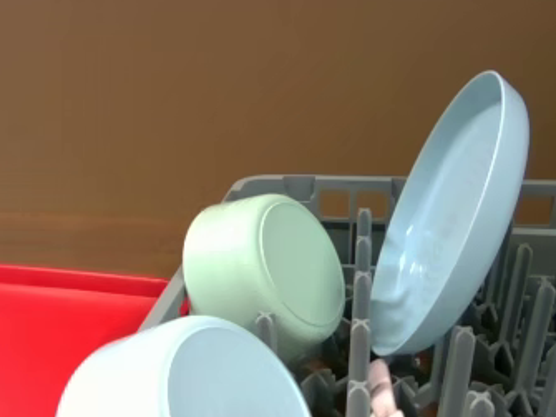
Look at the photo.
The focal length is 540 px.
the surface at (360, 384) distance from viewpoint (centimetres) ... 29
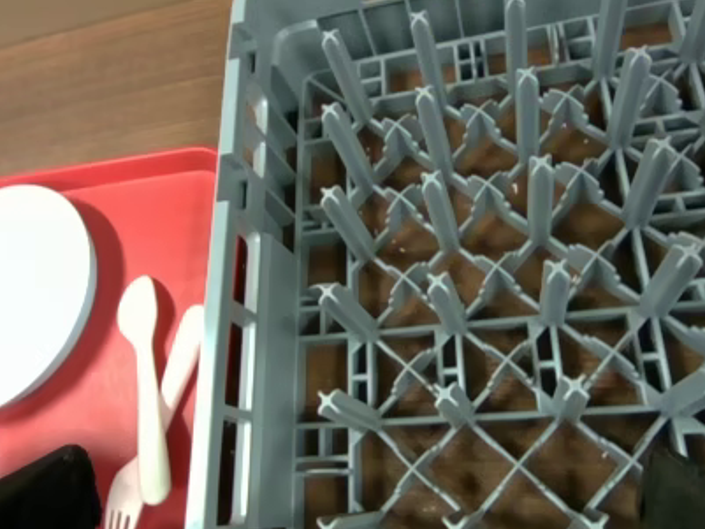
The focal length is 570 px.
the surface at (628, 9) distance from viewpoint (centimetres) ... 37
